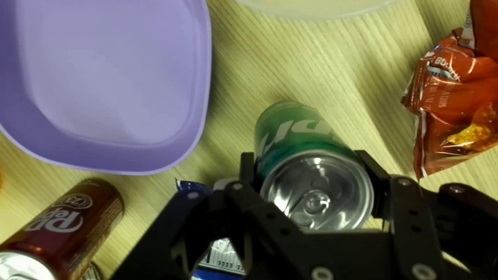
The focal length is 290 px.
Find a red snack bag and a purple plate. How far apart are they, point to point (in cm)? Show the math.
Red snack bag: at (450, 97), depth ≈ 20.1 cm
Purple plate: at (106, 59), depth ≈ 24.5 cm
Offset across the image ≈ 26.7 cm
Depth offset = 24.5 - 20.1 = 4.4 cm
Total distance = √(offset across the image² + depth offset²) = √(26.7² + 4.4²) = 27.1 cm
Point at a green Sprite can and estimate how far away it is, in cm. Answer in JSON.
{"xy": [312, 174], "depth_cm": 13.2}
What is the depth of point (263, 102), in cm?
25.3
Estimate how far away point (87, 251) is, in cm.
22.3
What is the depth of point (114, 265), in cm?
31.5
